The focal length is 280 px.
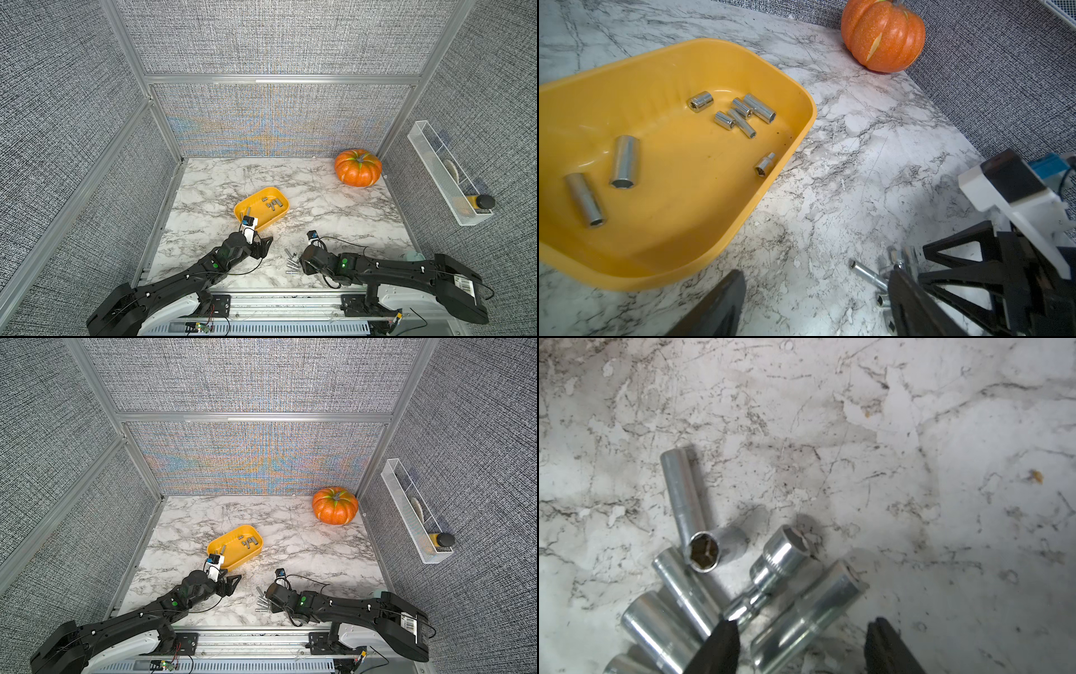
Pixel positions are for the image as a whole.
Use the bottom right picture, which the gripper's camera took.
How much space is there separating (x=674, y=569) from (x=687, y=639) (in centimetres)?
2.7

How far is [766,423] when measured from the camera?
0.127 m

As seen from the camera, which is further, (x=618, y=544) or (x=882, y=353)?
(x=618, y=544)

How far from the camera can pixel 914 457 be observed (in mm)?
115

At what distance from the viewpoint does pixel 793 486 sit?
0.124m

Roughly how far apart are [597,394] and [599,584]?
9.2 cm

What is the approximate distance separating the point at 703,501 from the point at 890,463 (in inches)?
3.37

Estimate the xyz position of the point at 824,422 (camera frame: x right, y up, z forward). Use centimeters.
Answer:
(0.7, 3.5, 12.2)

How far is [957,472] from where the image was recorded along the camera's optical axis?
0.112 metres

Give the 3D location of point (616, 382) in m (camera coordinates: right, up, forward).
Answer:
(-0.101, 0.061, 0.142)

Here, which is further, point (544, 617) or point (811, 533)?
point (544, 617)

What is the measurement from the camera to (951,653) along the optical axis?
11.2cm

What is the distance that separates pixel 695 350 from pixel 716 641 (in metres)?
0.122

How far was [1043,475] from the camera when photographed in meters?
0.106

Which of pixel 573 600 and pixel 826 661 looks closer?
pixel 826 661

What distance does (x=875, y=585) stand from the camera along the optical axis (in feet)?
0.385

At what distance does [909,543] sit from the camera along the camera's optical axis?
4.53 inches

